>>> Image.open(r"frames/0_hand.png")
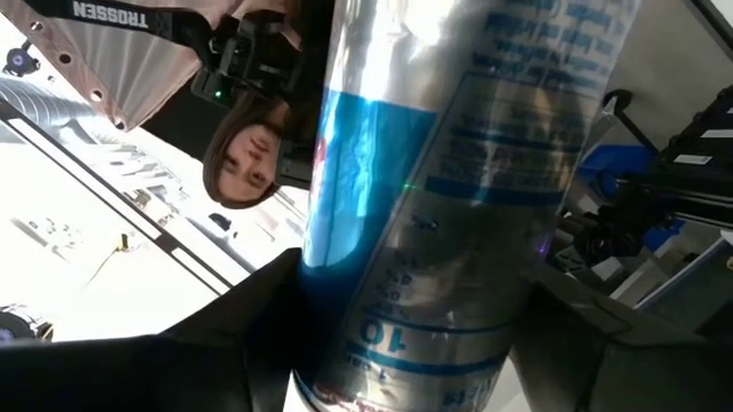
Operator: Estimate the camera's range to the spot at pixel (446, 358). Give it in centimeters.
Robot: 7
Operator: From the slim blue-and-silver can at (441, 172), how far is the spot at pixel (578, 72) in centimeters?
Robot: 3
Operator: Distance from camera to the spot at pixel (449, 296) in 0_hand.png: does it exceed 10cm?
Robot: no
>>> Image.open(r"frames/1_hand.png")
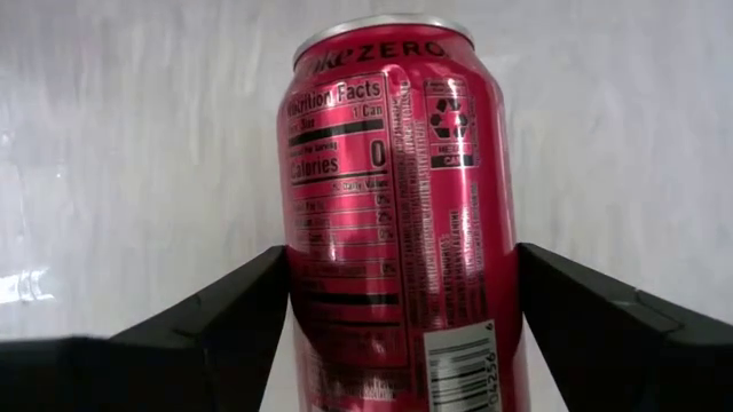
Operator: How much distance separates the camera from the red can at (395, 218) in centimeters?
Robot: 8
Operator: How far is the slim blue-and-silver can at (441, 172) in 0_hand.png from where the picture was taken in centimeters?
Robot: 7
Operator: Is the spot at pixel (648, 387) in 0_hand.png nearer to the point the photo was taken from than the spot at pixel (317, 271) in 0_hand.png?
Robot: yes
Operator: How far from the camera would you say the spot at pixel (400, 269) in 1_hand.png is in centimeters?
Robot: 7
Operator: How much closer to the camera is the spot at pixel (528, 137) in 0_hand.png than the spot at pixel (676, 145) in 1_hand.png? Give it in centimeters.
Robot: 6
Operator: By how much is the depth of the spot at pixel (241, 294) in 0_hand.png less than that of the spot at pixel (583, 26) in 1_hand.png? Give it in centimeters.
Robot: 6
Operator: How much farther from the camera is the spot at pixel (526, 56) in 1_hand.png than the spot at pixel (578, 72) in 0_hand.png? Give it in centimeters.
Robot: 7
